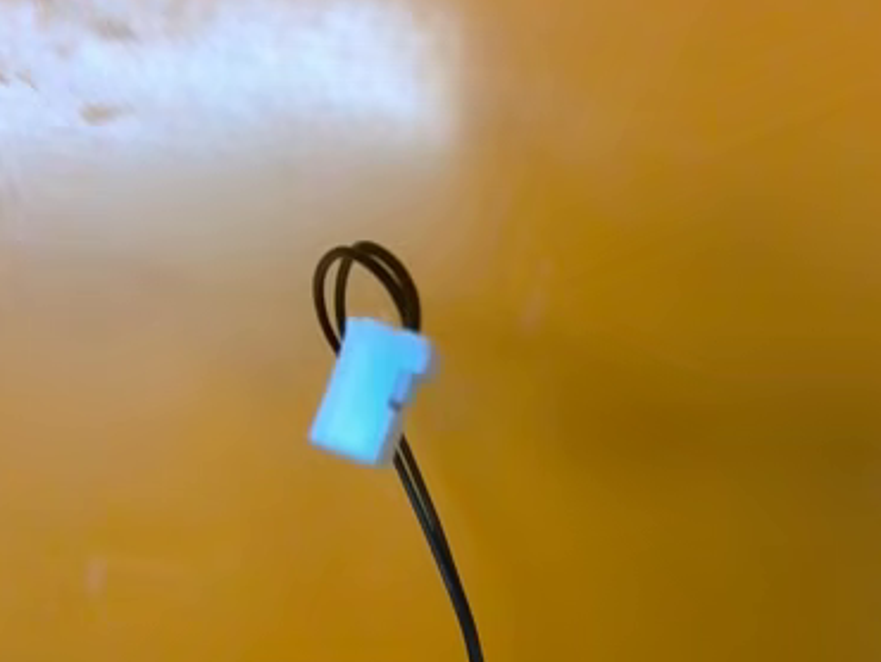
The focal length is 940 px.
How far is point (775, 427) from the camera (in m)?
0.100
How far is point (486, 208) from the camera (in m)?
0.097
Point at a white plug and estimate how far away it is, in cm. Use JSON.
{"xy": [370, 391], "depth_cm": 9.5}
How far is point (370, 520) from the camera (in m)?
0.102
